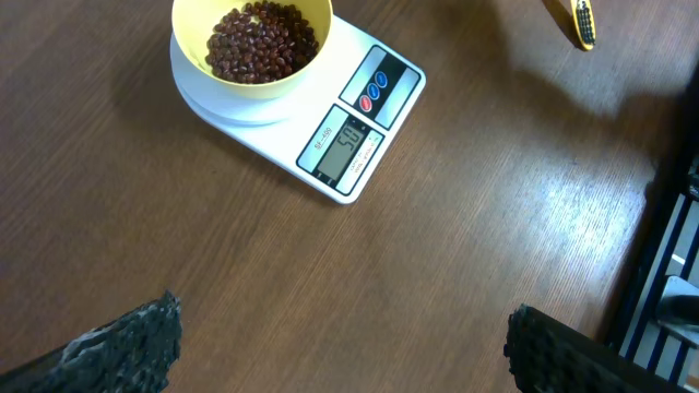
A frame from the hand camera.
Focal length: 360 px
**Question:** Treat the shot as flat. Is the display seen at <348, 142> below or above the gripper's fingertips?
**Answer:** The display seen at <348, 142> appears above the gripper's fingertips in the shot.

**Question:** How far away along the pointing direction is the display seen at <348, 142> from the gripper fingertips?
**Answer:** The display seen at <348, 142>: 24 centimeters.

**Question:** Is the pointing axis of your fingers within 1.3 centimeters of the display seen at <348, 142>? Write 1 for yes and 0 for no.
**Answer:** 0

